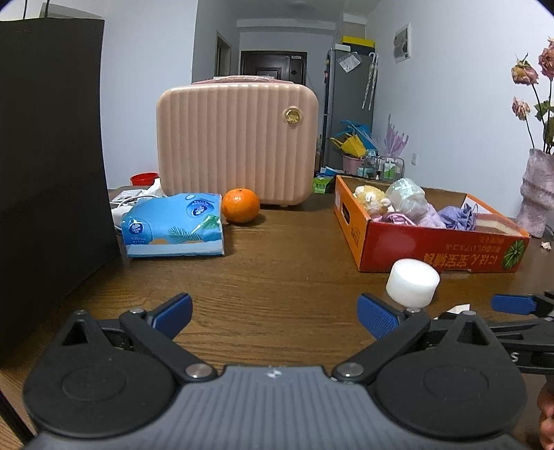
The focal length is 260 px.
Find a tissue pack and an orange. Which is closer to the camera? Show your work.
Tissue pack: at (175, 225), depth ≈ 30.1 cm
Orange: at (240, 205), depth ≈ 40.2 cm
Compare the depths: 30.1 < 40.2
Closer: tissue pack
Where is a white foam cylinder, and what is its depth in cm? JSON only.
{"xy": [412, 282], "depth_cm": 23.9}
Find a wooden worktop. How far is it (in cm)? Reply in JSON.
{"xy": [277, 262], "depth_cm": 32.5}
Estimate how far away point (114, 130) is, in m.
2.39
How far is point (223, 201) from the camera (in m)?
0.41
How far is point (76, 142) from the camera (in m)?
0.21
